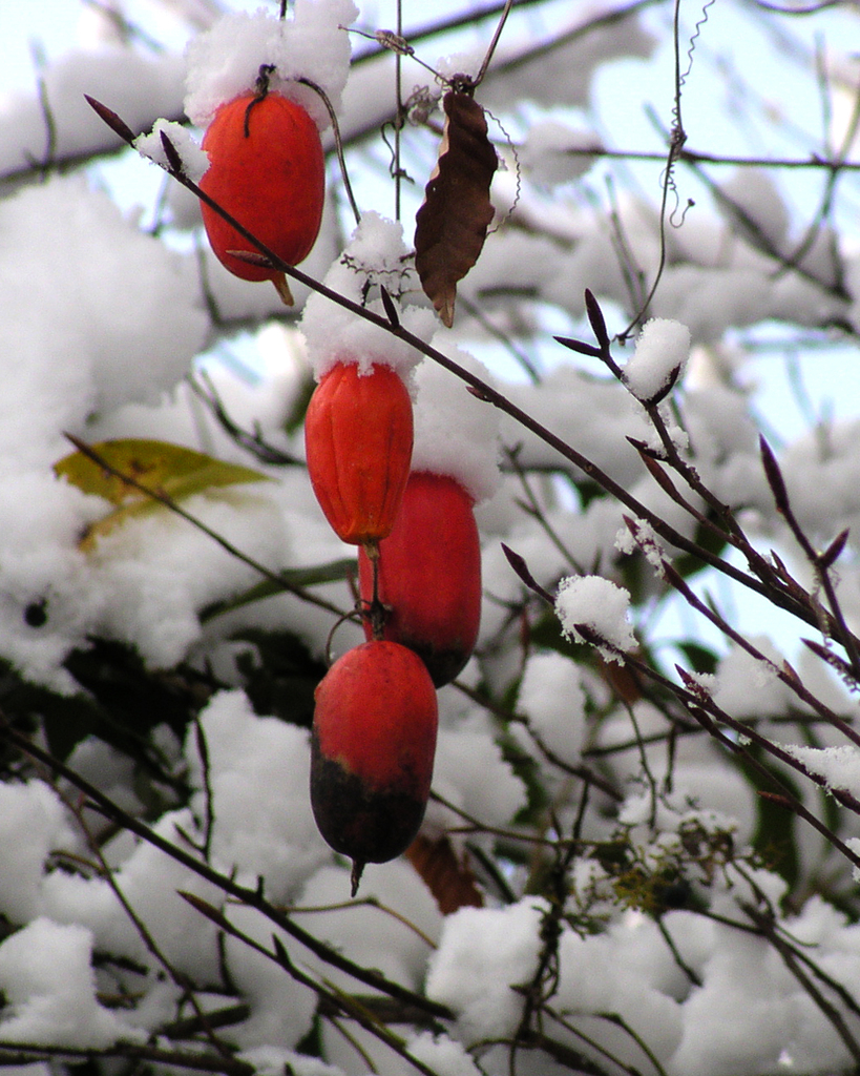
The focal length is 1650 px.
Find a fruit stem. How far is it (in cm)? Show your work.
Pixel: (374, 600)
Edges: (372, 538), (377, 641)
Size in the image = √((377 - 372)² + (641 - 538)²) = 103 px
Physical size ≈ 2.8 cm
Depth = focal length × physical size / size in the image = 1650 × 2.8 / 103 = 44.9 cm
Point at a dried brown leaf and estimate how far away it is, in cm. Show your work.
Pixel: (456, 204)
Edges: (445, 324), (470, 96)
Size in the image = √((470 - 445)² + (324 - 96)²) = 229 px
Physical size ≈ 5.9 cm
Depth = focal length × physical size / size in the image = 1650 × 5.9 / 229 = 42.5 cm
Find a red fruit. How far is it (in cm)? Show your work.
Pixel: (373, 752)
Edges: (354, 886), (381, 640)
Size in the image = √((381 - 354)² + (886 - 640)²) = 247 px
Physical size ≈ 6.4 cm
Depth = focal length × physical size / size in the image = 1650 × 6.4 / 247 = 42.8 cm
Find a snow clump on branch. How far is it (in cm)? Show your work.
Pixel: (595, 614)
Edges: (563, 579), (630, 650)
Size in the image = √((630 - 563)² + (650 - 579)²) = 98 px
Physical size ≈ 2.6 cm
Depth = focal length × physical size / size in the image = 1650 × 2.6 / 98 = 43.8 cm
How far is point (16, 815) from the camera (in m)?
0.639
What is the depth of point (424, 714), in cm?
43.1
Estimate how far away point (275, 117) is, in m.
0.459
